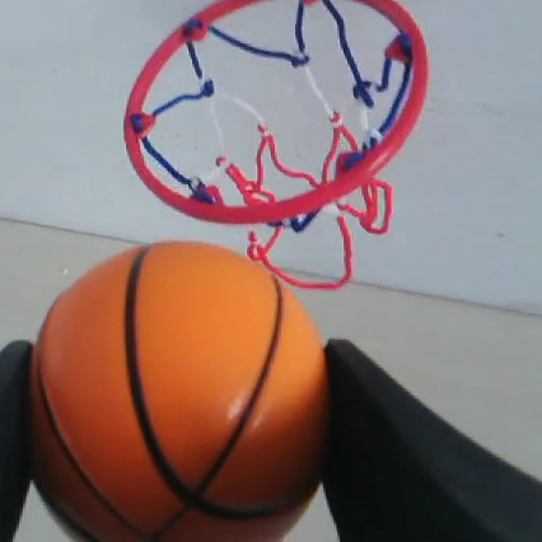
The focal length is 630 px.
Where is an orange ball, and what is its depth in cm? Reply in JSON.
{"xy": [180, 386], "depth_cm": 9.0}
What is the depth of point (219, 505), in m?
0.089
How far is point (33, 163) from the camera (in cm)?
46.3
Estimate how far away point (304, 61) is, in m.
0.278
